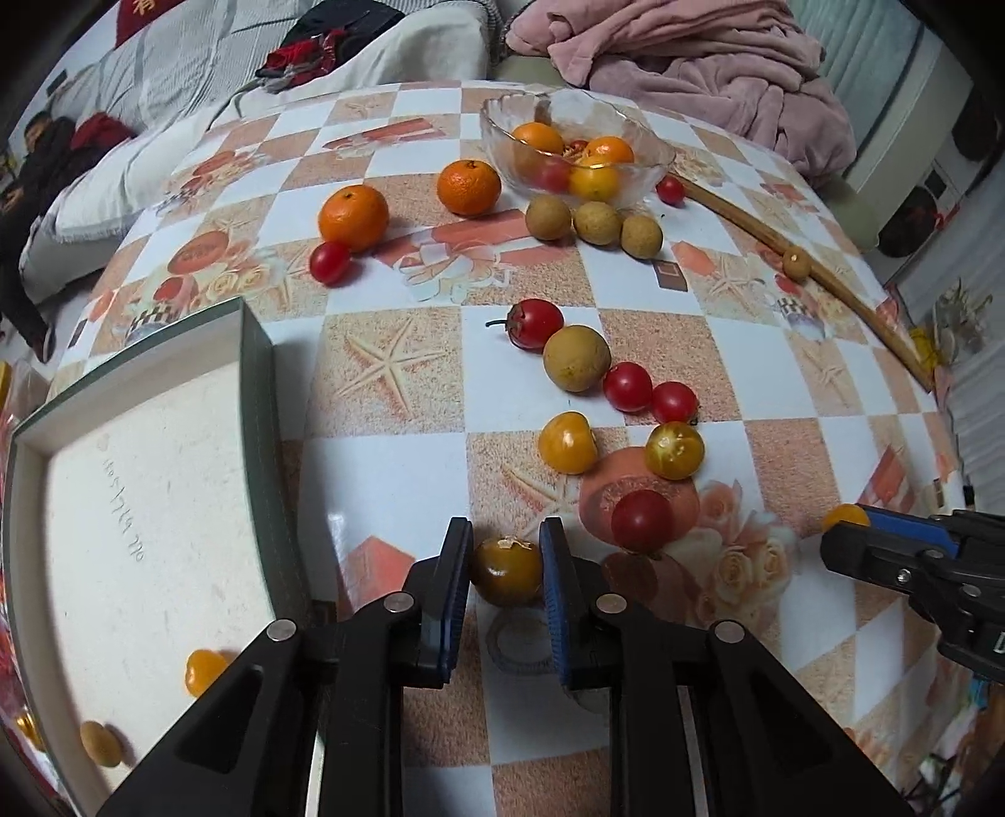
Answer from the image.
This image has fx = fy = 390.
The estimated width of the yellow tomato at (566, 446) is 20 mm.
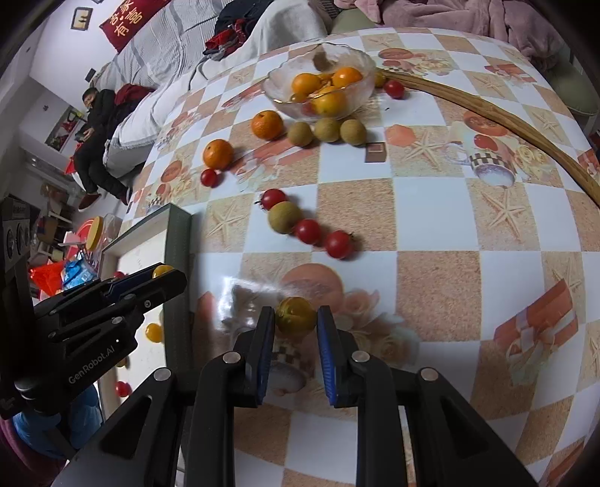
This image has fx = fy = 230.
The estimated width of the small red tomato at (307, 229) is 19 mm.
